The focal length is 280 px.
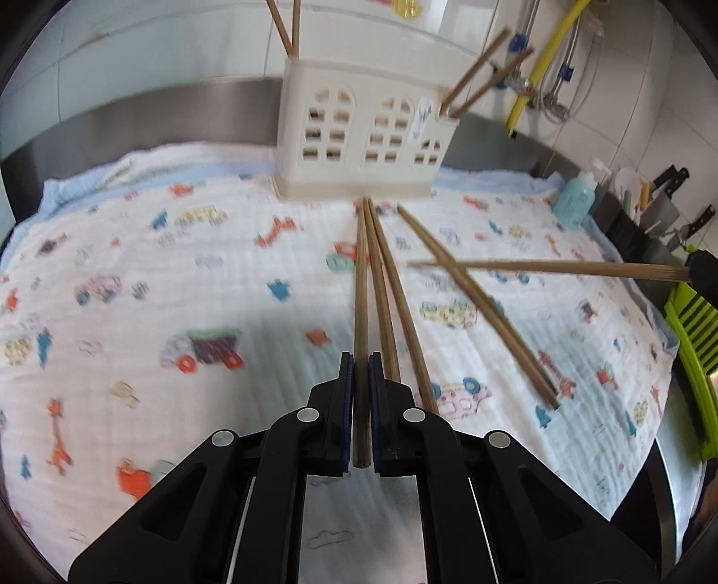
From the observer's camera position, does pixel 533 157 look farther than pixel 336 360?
Yes

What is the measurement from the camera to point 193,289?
0.166 meters

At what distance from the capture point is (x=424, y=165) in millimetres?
289

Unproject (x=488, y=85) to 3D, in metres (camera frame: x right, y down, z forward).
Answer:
(0.130, -0.210, 0.203)

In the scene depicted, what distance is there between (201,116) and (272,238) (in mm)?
217

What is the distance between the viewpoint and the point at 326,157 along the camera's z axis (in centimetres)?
23.8

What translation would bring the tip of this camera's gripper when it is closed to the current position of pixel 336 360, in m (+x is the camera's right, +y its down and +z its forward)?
(-0.014, 0.006, 0.028)

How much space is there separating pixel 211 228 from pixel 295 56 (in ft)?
0.547

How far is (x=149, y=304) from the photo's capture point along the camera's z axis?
0.149 metres

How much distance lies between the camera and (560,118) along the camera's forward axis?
353 millimetres

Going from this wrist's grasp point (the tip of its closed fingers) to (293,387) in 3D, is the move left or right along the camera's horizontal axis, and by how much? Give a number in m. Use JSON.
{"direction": "left", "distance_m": 0.037}

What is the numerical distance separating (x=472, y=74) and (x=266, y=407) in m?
0.307

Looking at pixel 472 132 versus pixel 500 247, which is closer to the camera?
pixel 500 247

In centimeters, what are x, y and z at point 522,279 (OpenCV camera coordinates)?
(16.9, -1.2, 25.7)

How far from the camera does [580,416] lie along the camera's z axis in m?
0.155

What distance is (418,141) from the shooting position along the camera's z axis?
257mm

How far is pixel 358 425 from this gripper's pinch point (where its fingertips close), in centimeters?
3.1

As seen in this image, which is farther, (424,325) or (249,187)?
(249,187)

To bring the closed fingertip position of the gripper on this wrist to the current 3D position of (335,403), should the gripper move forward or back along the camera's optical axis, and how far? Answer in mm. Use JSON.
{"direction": "back", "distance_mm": 44}

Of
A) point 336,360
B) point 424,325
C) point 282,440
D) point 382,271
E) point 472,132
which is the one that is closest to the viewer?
point 282,440

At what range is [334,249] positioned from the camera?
22.5 centimetres

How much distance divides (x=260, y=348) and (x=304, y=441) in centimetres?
9.1

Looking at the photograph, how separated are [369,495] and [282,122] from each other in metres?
0.289

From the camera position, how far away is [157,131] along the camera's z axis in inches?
9.31

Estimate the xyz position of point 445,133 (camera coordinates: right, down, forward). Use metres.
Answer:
(0.094, -0.176, 0.265)

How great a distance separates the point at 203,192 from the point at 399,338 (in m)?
0.242

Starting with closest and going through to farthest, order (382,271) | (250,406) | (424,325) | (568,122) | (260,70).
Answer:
1. (250,406)
2. (424,325)
3. (382,271)
4. (260,70)
5. (568,122)
